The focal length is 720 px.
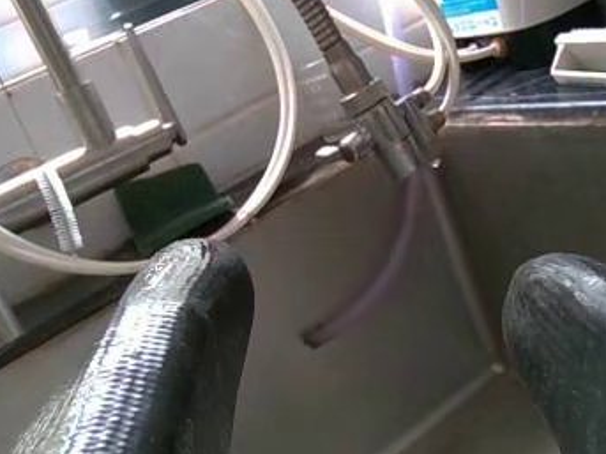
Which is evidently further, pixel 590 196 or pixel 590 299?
pixel 590 196

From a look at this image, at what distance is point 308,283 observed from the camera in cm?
48.5

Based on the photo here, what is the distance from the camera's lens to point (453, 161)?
48.3 cm

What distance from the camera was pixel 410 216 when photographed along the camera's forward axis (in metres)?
0.511

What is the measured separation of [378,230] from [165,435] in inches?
17.62

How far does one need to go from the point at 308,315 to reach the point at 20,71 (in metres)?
0.242

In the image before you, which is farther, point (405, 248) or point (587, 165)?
point (405, 248)

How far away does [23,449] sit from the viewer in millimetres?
62

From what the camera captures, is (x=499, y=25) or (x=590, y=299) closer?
(x=590, y=299)

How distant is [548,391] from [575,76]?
348mm

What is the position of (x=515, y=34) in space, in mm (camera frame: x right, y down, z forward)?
(147, -133, 479)

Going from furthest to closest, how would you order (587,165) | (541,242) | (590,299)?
(541,242) → (587,165) → (590,299)

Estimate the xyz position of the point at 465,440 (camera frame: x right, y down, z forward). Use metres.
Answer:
(0.121, 0.159, 0.516)

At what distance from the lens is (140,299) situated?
79 mm

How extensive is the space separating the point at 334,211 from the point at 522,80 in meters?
0.154

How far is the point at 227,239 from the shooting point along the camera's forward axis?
45.1cm

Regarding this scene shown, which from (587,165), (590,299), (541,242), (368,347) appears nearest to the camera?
(590,299)

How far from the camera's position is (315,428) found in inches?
19.74

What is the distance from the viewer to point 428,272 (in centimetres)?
52.8

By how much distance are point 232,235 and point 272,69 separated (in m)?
0.141

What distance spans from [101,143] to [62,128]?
3.9cm

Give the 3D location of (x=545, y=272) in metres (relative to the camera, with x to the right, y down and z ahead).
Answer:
(0.033, 0.006, 0.093)

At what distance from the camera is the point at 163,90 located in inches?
17.49
